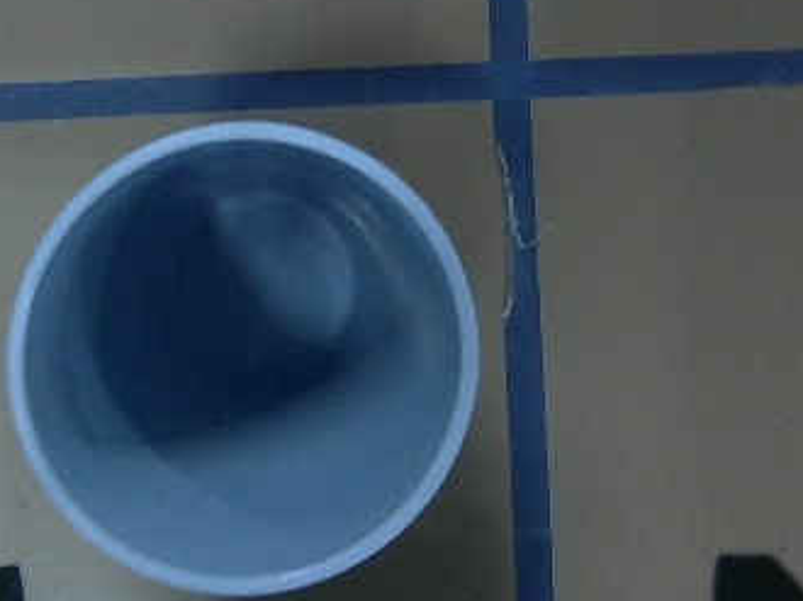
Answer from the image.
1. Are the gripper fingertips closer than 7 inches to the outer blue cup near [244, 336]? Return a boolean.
True
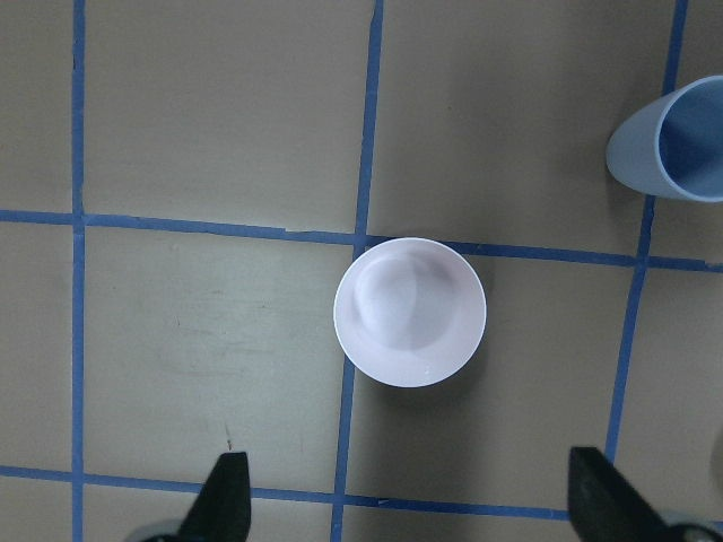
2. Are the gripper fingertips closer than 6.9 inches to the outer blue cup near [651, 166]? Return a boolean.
False
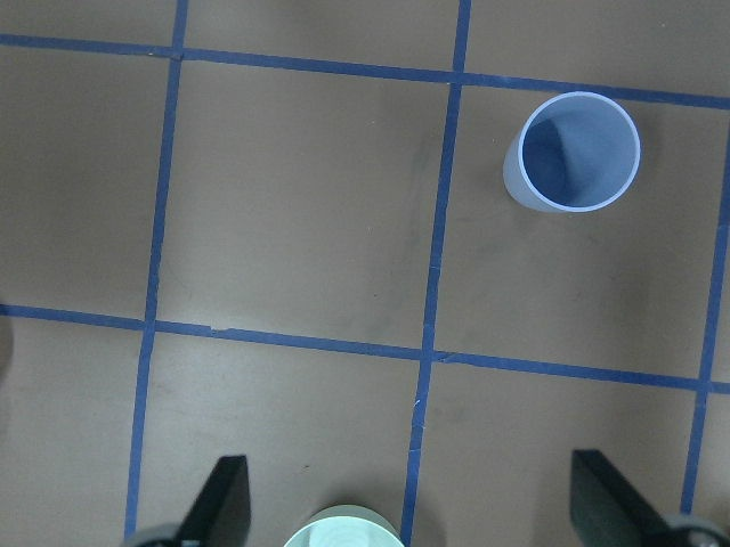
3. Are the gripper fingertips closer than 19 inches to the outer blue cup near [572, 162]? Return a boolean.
True
